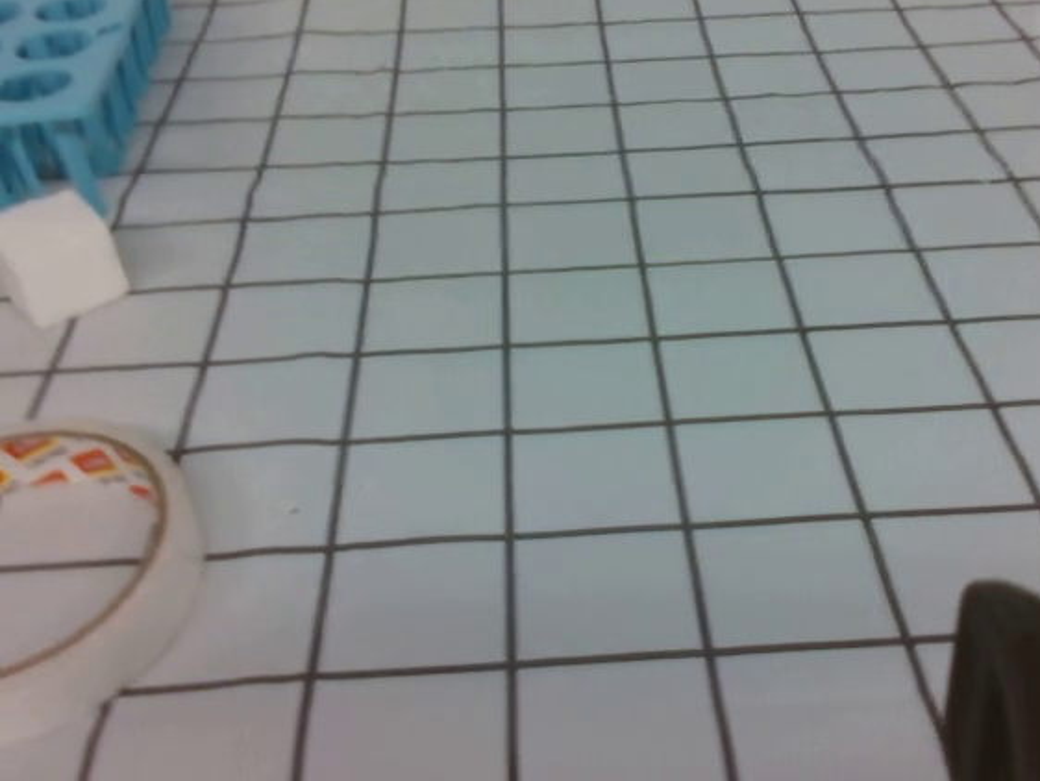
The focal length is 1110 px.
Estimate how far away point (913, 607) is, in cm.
26.9
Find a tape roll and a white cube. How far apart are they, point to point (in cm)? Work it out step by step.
Tape roll: pixel (56, 683), depth ~ 24.3 cm
White cube: pixel (60, 258), depth ~ 33.9 cm
Gap across the image ~ 10.9 cm
Depth gap = 33.9 - 24.3 = 9.6 cm
Distance = sqrt(gap across the image**2 + depth gap**2) = sqrt(10.9**2 + 9.6**2) = 14.5 cm
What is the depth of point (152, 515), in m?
0.290
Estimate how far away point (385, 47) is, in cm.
47.7
